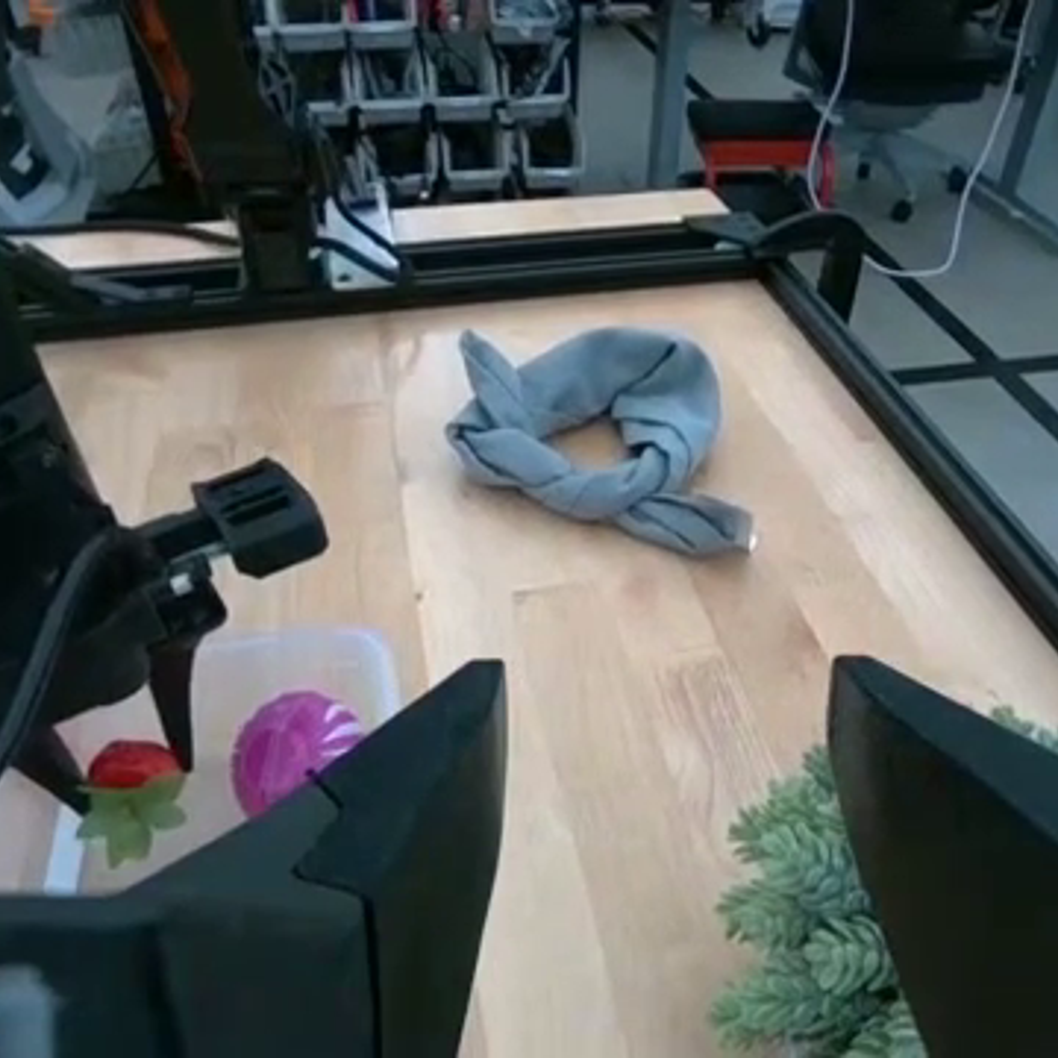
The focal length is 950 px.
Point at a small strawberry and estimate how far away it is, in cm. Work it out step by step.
Pixel: (136, 780)
Edge pixels: (132, 742), (132, 859)
Size in pixels = 859 − 742 = 117 px
Real size ≈ 4.1 cm
Depth = focal length × real size ÷ size in pixels = 950 × 4.1 ÷ 117 = 33.3 cm
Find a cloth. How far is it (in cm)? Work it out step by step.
Pixel: (624, 371)
Edge pixels: (451, 442), (712, 442)
Size in pixels = 712 − 451 = 261 px
Real size ≈ 14.9 cm
Depth = focal length × real size ÷ size in pixels = 950 × 14.9 ÷ 261 = 54.2 cm
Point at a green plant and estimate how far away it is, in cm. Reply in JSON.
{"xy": [815, 1000], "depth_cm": 23.8}
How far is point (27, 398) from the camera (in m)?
0.265
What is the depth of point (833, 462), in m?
0.575
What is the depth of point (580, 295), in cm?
72.7
